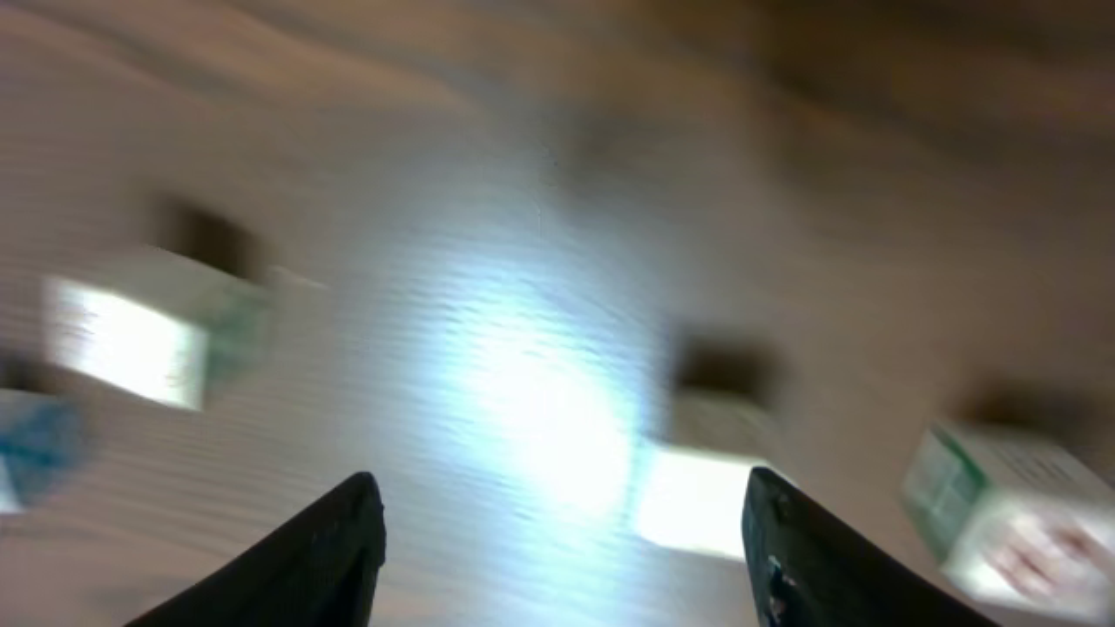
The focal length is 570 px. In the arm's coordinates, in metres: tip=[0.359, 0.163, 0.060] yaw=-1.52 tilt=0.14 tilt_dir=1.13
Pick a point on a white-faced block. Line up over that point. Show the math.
White-faced block: pixel (157, 319)
Spot straight below the gripper: (584, 345)
Gap right in the image ~ -0.109 m
Gap up in the image ~ 0.013 m
Image right, in the arm's axes = (cos(yaw), sin(yaw)) = (cos(-1.52), sin(-1.52)) = (0.051, -0.999)
Image up, in the arm's axes = (-sin(yaw), cos(yaw)) = (0.999, 0.051)
Move = gap right * image right + gap up * image up = -0.109 * (0.051, -0.999) + 0.013 * (0.999, 0.051) = (0.007, 0.110) m
Goal = tip + move = (0.359, 0.163) + (0.007, 0.110) = (0.366, 0.273) m
Length of the move = sqrt(0.007**2 + 0.110**2) = 0.110 m
Lined up already (within 0.02 m)? 0.110 >= 0.02, so no
